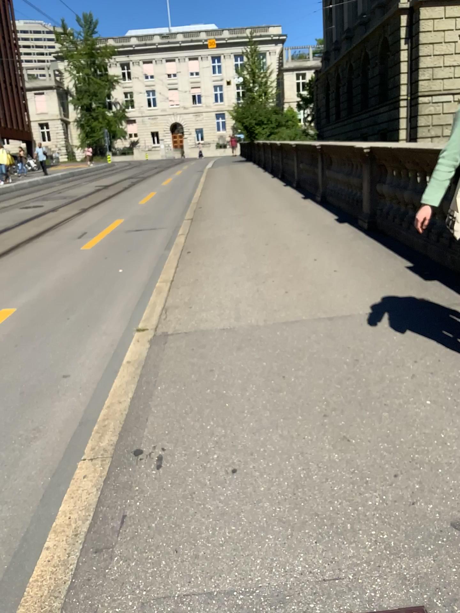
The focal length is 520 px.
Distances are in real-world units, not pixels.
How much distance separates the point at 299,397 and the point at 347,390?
26 cm

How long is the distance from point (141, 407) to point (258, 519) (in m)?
1.09

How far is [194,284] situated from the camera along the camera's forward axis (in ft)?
15.5

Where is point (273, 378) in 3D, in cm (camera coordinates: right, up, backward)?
(24, -42, -294)

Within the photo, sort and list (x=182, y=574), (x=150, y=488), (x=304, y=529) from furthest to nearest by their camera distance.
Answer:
(x=150, y=488), (x=304, y=529), (x=182, y=574)

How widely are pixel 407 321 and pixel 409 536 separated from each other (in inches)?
82.3

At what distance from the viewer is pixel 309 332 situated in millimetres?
3580

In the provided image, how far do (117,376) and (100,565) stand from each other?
5.10ft

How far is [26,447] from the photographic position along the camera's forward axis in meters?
2.64

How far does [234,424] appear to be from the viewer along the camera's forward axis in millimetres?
2525

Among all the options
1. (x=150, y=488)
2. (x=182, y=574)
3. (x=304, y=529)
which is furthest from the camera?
(x=150, y=488)

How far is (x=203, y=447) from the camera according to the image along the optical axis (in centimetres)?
236

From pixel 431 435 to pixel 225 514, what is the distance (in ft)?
3.22

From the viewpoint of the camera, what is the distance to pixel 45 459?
8.26 ft

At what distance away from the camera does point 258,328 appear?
12.3 feet

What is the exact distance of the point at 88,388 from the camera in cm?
321

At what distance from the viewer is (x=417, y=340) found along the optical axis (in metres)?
3.29

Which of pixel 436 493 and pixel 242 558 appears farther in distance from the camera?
pixel 436 493

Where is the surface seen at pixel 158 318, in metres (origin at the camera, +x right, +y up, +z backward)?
(-0.58, -0.11, -4.08)

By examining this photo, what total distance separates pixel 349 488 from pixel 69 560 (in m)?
1.05

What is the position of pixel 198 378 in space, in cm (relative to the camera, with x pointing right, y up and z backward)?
(-19, -43, -303)

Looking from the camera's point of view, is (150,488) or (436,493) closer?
(436,493)
